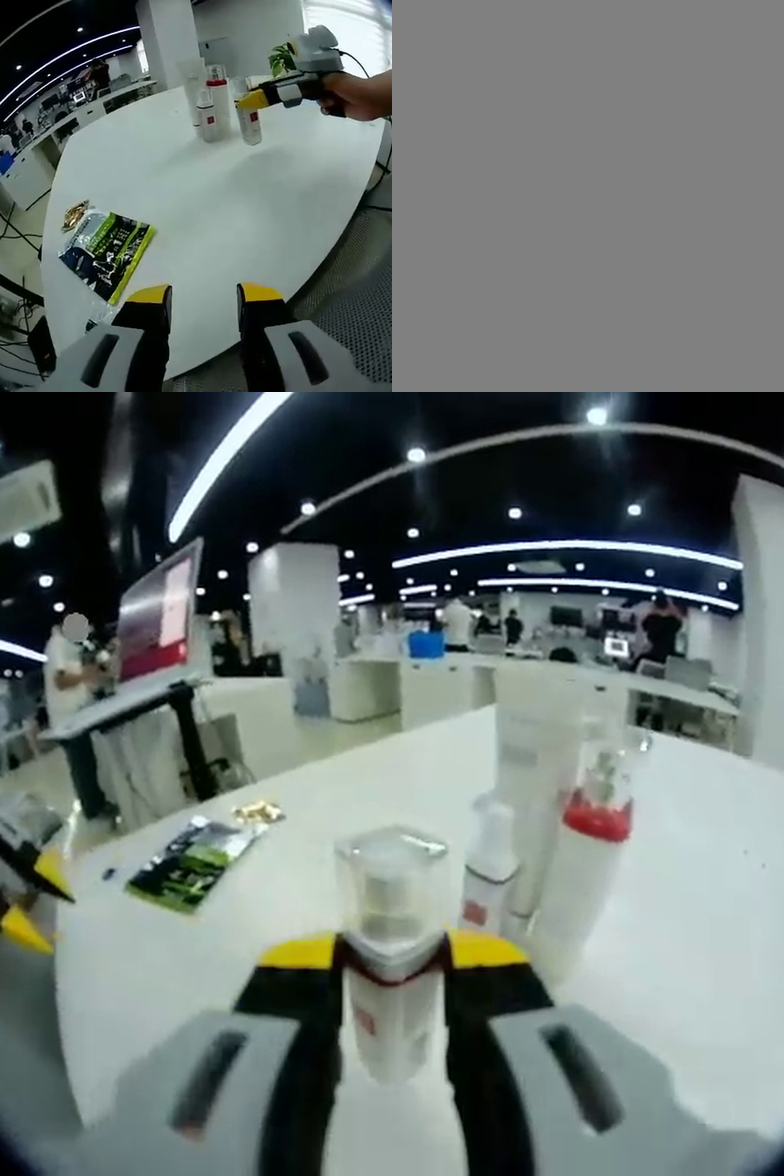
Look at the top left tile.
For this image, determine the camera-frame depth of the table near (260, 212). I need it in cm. 21.4 centimeters
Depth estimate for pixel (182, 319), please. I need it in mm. 139 millimeters
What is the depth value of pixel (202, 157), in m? 0.322 meters
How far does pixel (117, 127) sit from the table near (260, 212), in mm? 617 millimeters
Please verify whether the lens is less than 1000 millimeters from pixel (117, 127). Yes
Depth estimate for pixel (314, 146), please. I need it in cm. 30.7 centimeters
